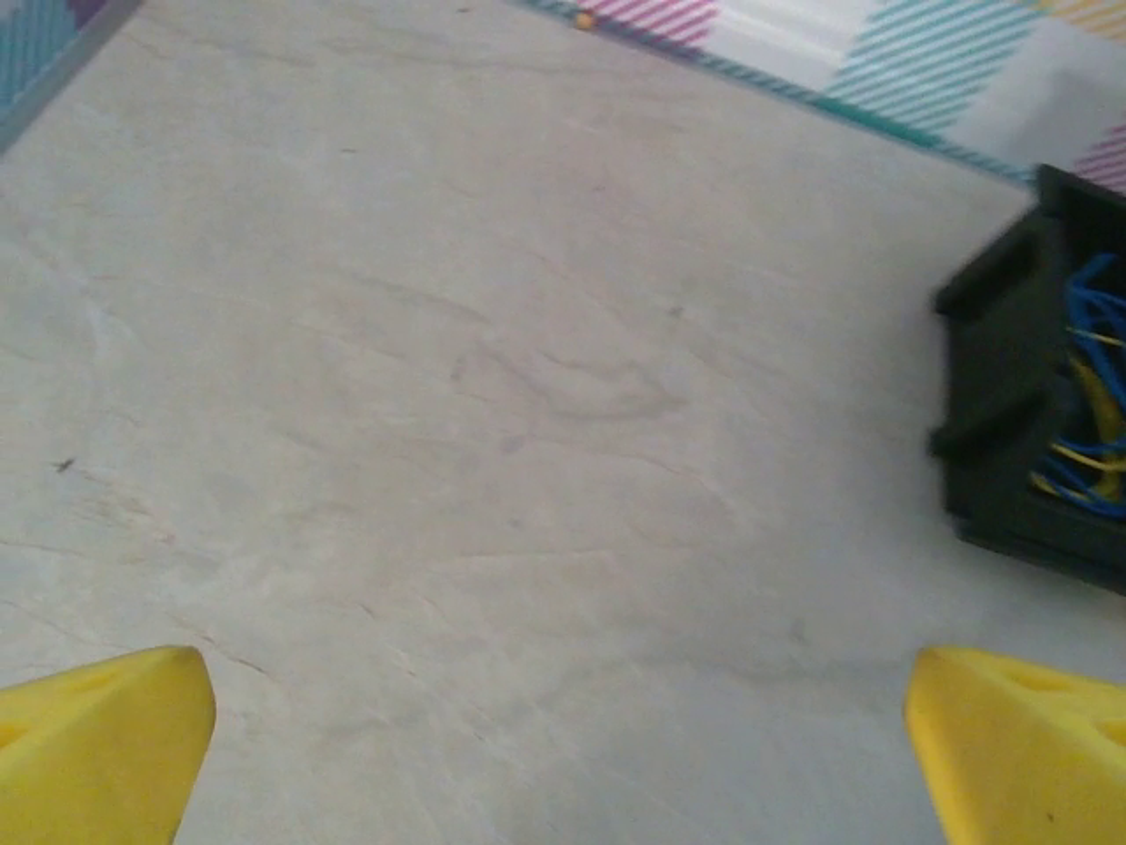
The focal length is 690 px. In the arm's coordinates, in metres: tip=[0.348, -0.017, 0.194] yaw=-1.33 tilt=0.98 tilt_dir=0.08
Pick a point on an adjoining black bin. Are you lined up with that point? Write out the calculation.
Adjoining black bin: pixel (1010, 391)
Going straight down, the gripper lands at: (443, 757)
Error right in the picture ≈ 0.222 m
Error up in the picture ≈ 0.135 m
Picture right, in the arm's axes = (cos(yaw), sin(yaw)) = (cos(-1.33), sin(-1.33)) = (0.238, -0.971)
Picture up, in the arm's axes = (-sin(yaw), cos(yaw)) = (0.971, 0.238)
Move = error right × picture right + error up × picture up = 0.222 × (0.238, -0.971) + 0.135 × (0.971, 0.238) = (0.184, -0.183) m
Goal = tip + move = (0.348, -0.017) + (0.184, -0.183) = (0.532, -0.200) m
Length of the move = √(0.184² + (-0.183)²) = 0.260 m
Lined up (within 0.02 m)? 0.260 ≥ 0.02, so no
